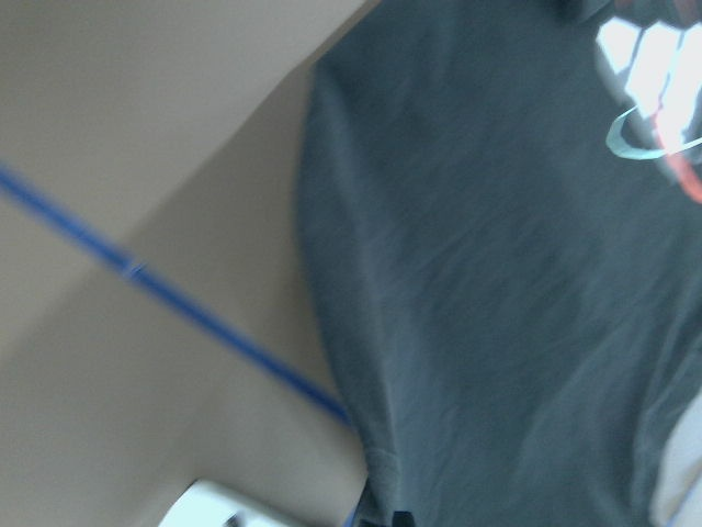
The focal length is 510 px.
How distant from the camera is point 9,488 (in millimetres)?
276

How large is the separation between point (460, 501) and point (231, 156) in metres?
0.293

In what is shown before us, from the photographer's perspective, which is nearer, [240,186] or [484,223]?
[240,186]

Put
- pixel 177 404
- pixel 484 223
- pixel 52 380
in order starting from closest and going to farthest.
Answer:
pixel 52 380
pixel 177 404
pixel 484 223

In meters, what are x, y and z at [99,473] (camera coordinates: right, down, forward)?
(-0.146, 0.120, 0.295)

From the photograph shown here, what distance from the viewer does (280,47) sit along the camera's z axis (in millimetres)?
300

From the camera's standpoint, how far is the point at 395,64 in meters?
0.333

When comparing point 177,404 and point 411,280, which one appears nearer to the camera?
point 177,404

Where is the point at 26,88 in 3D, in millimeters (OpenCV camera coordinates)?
(-161, -88, 252)

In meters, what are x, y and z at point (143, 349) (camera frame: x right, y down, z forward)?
(-0.121, 0.048, 0.295)

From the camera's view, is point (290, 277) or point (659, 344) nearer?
point (290, 277)

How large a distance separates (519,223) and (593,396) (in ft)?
0.544

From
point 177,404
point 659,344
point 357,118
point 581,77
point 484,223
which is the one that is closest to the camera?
point 177,404

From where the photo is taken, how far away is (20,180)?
25.7cm

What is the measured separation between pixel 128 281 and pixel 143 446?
10.0 centimetres

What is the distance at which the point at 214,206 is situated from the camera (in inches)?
11.75

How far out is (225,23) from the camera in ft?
0.935

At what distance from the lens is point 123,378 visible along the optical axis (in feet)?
0.963

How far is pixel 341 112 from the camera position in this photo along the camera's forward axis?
322 millimetres

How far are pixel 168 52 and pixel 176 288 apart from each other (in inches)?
5.13

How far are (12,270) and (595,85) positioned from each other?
41.8 cm

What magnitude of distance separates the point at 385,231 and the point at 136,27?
18.3 centimetres

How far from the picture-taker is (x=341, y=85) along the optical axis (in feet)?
1.059
